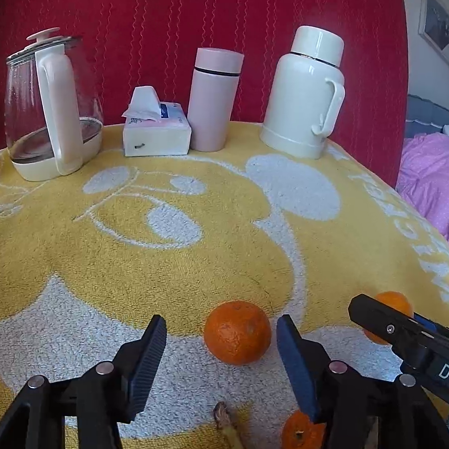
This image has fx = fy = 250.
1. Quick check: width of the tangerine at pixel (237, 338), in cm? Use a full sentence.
The physical width of the tangerine at pixel (237, 338) comes out to 3.9 cm.
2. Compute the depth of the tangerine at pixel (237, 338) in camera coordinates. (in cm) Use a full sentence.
The distance between the camera and the tangerine at pixel (237, 338) comes out to 12.6 cm.
